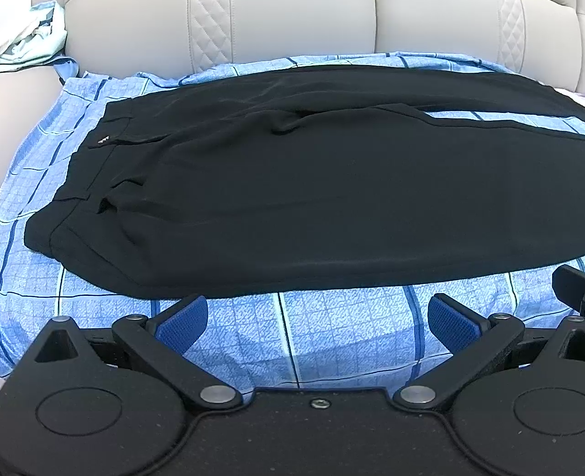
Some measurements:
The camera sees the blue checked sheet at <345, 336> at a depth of two hundred fifty-three millimetres.
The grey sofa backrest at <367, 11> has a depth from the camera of five hundred sixty-six millimetres.
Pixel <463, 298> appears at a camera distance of two hundred sixty-three millimetres.
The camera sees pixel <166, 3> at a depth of five hundred sixteen millimetres.
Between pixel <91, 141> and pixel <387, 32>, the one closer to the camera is pixel <91, 141>.
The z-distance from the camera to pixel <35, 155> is four hundred fourteen millimetres.
